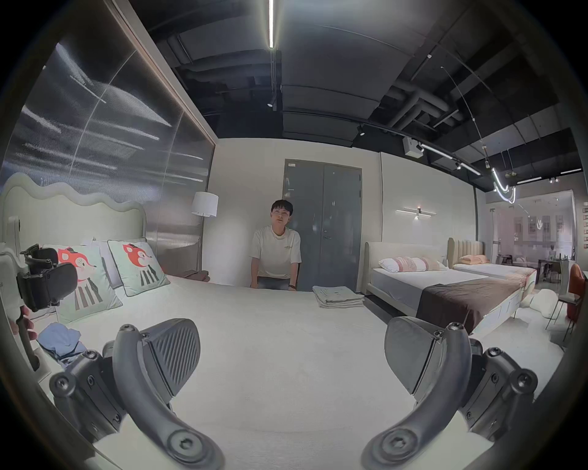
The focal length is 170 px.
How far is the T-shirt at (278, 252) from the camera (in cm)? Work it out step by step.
Actual size ≈ 43.2 cm
Edges: (251, 249), (300, 255)
Size in pixels = √((300 - 251)² + (255 - 249)²) = 49 px
Depth = focal length × actual size / size in pixels = 170 × 43.2 / 49 = 149.9 cm
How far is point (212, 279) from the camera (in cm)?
270.9
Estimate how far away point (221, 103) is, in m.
2.781
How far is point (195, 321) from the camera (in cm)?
65.8
